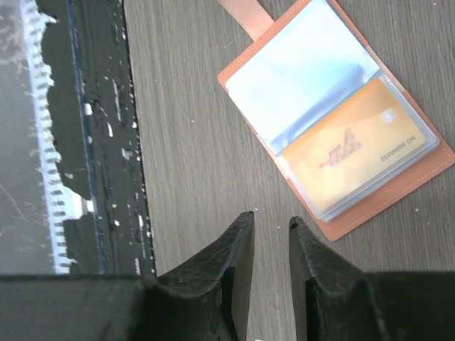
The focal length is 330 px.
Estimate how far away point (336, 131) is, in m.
0.226
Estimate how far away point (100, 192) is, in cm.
31.3
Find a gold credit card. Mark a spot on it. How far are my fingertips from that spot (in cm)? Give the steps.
Where the fingertips would meet: at (269, 223), depth ≈ 14.9 cm
Gold credit card: at (367, 135), depth ≈ 21.8 cm
Forward = object depth - fingertip depth = 21.8 - 14.9 = 6.9 cm
Right of the fingertips ≈ 6.4 cm
Down from the fingertips ≈ -5.1 cm
Straight-line distance = √(forward² + right² + down²) = √(6.9² + 6.4² + (-5.1)²) = 10.7 cm
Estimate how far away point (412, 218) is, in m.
0.224
